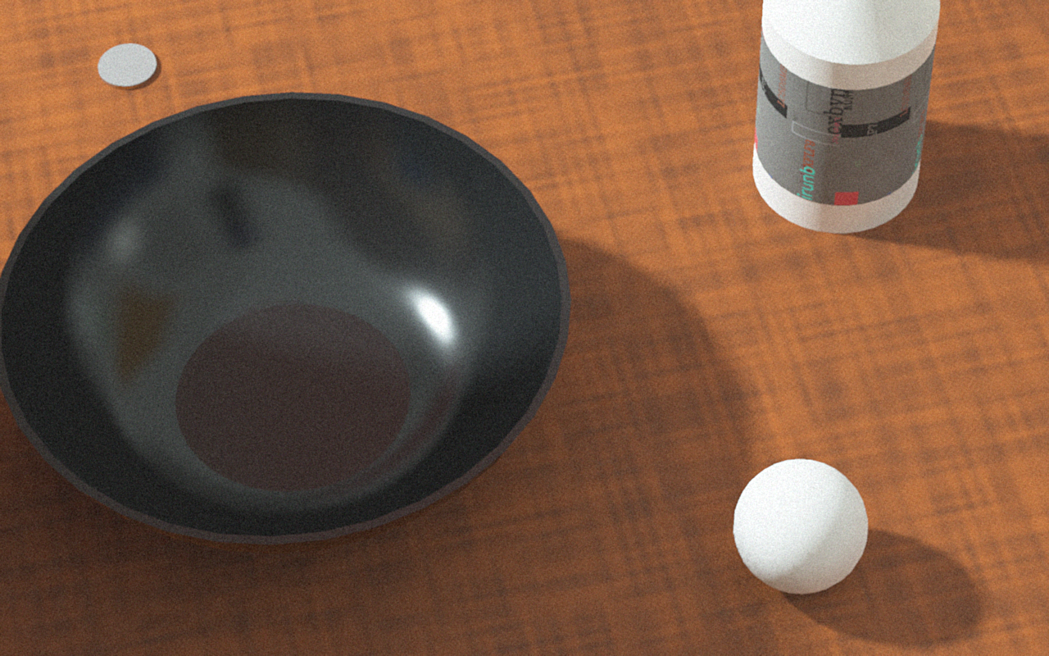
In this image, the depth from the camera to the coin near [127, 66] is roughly 45 in.
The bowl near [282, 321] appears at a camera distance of 42 in.
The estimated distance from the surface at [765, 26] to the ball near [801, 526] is 7 in.
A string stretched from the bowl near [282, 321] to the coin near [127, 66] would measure 5 in.
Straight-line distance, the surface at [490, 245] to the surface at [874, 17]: 6 in.
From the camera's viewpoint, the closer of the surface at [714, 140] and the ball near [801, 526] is the ball near [801, 526].
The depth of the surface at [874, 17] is 40 in.
